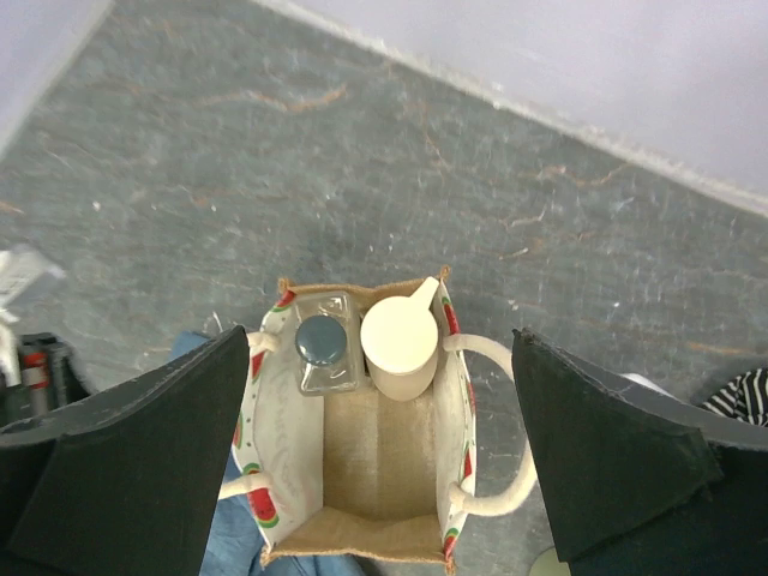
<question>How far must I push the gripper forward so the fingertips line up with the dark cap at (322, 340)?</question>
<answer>About 3.7 inches</answer>
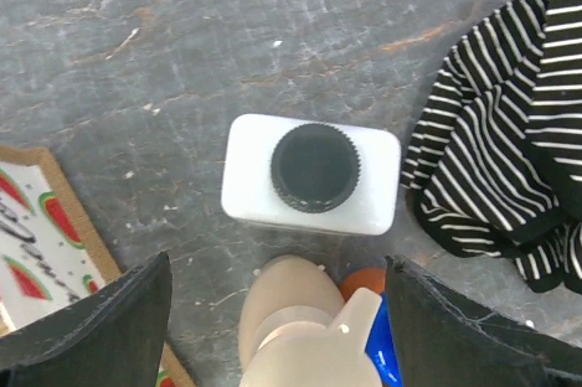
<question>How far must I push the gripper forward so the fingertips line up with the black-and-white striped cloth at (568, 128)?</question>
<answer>About 5.6 inches</answer>
